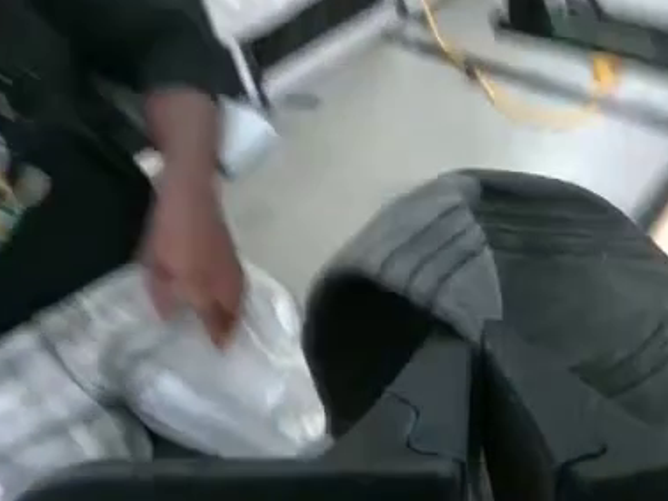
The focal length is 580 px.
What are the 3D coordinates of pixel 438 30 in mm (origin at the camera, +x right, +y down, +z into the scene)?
(459, -956, 2429)

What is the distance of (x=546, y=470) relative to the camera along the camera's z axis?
61 millimetres

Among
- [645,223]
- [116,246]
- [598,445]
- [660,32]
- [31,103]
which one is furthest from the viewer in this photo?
[116,246]

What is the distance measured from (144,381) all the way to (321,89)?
180.3cm

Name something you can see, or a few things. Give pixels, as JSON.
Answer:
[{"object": "dark grey ribbed cap", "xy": [551, 303]}]

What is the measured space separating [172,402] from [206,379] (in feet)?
0.139

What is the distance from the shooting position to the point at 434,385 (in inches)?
2.94

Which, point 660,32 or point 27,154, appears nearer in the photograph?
point 660,32

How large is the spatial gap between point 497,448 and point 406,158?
1803 mm

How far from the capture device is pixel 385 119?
2.026 metres

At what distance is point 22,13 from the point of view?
2.024 feet

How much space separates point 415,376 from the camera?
0.078m

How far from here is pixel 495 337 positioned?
0.296 feet

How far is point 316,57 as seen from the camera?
2.357 metres

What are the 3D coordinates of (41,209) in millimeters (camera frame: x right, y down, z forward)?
(-303, -43, 642)

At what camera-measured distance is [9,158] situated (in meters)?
0.606

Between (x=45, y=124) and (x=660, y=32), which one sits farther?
(x=45, y=124)

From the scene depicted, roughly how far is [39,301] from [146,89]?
0.863ft
